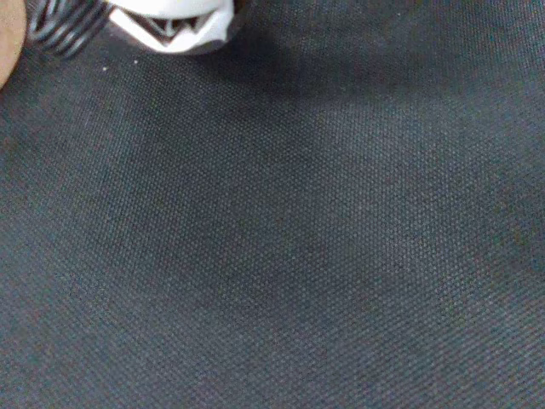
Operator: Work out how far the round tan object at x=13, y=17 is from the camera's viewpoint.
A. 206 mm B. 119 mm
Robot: B
